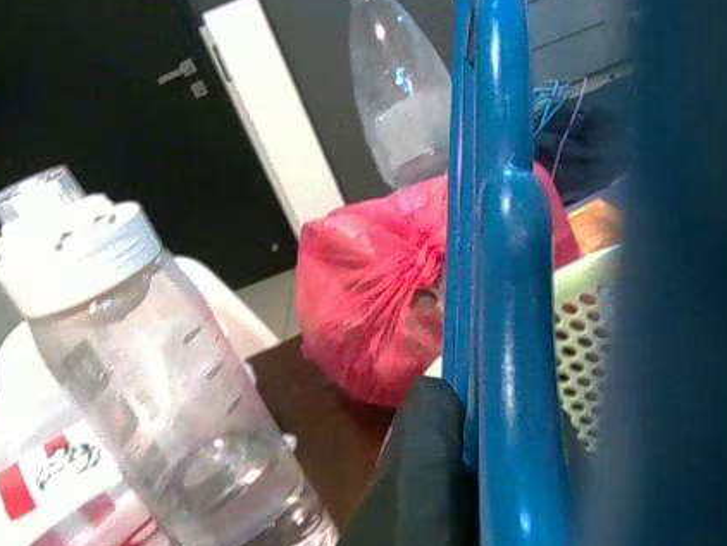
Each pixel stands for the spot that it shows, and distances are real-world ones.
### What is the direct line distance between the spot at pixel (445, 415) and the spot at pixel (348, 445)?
Around 0.38 meters.

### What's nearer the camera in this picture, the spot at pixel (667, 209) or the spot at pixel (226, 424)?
The spot at pixel (667, 209), by the look of it.

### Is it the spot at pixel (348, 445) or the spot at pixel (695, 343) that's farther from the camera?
It would be the spot at pixel (348, 445).

